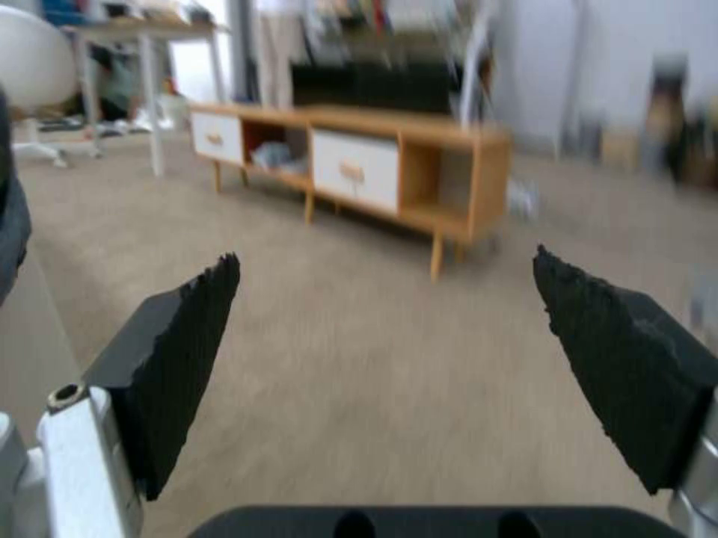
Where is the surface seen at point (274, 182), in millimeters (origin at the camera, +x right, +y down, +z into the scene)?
(-563, -430, 2391)

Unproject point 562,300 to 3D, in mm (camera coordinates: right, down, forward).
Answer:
(60, 7, 107)

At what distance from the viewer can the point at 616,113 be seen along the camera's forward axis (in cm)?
349.4

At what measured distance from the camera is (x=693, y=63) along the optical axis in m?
3.09

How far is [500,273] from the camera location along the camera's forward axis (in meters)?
1.41

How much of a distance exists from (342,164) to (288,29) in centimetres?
132.6

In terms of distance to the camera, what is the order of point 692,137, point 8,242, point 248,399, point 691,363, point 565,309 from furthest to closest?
point 692,137 → point 248,399 → point 8,242 → point 565,309 → point 691,363

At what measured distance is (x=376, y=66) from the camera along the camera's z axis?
5.630 ft

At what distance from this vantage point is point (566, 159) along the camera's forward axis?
3.27 meters

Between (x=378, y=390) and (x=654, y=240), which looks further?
(x=654, y=240)

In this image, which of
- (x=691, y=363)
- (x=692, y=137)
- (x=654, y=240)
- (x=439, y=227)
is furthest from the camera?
(x=692, y=137)

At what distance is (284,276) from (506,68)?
3340 mm

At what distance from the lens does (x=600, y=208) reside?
6.968 feet

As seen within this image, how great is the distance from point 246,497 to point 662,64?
3622 millimetres

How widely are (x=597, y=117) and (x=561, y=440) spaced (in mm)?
3676

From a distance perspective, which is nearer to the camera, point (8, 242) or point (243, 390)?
point (8, 242)

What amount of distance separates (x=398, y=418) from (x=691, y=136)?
279.9 cm

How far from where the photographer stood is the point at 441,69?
1.53 metres

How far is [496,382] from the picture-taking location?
91.6 cm

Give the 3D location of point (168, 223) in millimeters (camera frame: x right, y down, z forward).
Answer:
(-938, -173, 1779)

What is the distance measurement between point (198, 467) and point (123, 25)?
2.60 m

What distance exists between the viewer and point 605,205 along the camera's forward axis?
2.18 meters
